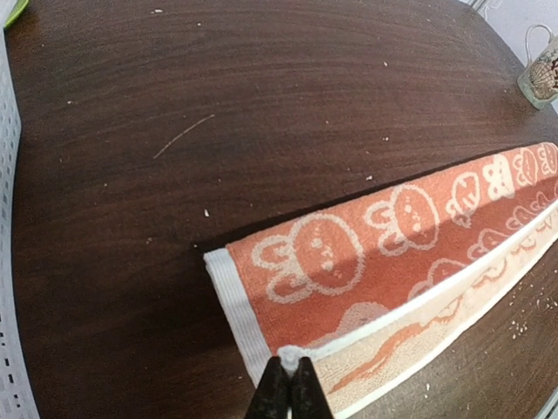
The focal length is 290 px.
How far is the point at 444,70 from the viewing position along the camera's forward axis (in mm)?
315

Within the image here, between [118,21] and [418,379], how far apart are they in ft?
1.348

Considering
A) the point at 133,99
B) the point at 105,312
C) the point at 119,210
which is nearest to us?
the point at 105,312

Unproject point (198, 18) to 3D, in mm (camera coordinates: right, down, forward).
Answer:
(-89, -201, 241)

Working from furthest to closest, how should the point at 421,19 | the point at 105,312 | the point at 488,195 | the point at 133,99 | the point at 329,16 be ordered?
the point at 421,19
the point at 329,16
the point at 488,195
the point at 133,99
the point at 105,312

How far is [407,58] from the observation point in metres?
0.298

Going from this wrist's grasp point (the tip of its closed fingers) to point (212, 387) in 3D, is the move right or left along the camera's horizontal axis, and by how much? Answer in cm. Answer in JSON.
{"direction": "left", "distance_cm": 4.2}

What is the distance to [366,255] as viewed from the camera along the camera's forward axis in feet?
0.606

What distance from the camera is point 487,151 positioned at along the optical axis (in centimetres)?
27.6

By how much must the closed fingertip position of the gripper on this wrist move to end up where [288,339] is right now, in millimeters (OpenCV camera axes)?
(0, 13, 57)

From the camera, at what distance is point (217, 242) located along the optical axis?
0.171 m

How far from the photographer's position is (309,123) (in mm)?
220

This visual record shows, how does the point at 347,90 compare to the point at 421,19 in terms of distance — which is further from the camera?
the point at 421,19

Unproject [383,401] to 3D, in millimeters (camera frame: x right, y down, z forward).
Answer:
(63, 119, 158)

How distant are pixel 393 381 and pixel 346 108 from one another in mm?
214

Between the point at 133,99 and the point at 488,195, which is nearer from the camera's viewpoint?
the point at 133,99

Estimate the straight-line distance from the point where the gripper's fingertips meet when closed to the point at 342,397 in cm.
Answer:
7.9

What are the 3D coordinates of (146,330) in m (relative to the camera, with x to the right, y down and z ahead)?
(-0.078, 0.063, 0.143)

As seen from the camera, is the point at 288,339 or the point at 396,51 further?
the point at 396,51

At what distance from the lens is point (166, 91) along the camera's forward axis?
201mm

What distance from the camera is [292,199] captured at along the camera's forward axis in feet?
0.634

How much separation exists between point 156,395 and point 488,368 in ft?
0.814

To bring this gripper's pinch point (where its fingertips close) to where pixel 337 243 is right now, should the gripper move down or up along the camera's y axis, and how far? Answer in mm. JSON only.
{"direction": "up", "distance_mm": 36}

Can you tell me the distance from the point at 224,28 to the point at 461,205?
0.276m

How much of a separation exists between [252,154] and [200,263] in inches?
3.23

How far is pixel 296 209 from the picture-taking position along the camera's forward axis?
19.1 centimetres
